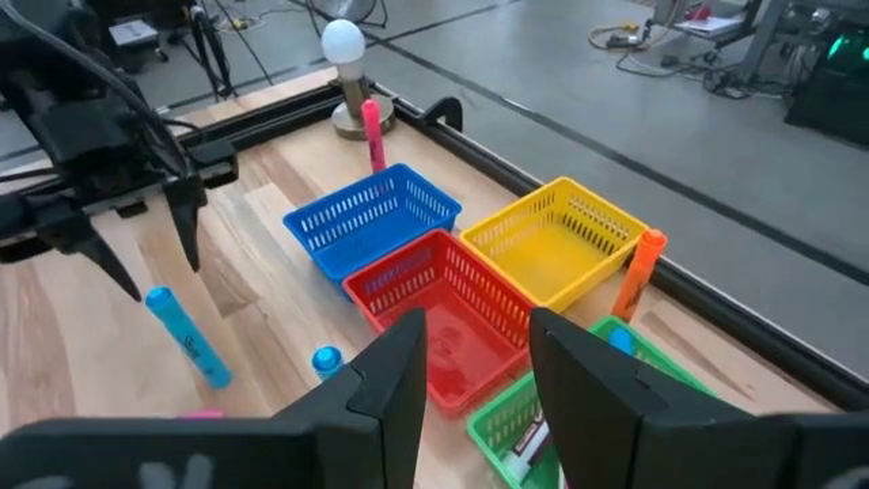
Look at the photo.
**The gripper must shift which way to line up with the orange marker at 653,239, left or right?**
right

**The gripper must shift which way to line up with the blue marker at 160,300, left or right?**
left

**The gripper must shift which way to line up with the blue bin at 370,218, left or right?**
left

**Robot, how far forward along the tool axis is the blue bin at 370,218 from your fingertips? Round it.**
approx. 40 centimeters

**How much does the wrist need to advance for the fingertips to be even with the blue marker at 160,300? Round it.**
approx. 17 centimeters

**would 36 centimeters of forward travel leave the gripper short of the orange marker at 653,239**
nope

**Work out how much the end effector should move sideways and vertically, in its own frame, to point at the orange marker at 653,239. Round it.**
15 centimeters to the right; 5 centimeters down

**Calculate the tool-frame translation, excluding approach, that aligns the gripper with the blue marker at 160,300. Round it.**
20 centimeters to the left; 8 centimeters down

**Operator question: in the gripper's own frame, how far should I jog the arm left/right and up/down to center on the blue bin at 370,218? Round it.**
9 centimeters to the left; 9 centimeters down

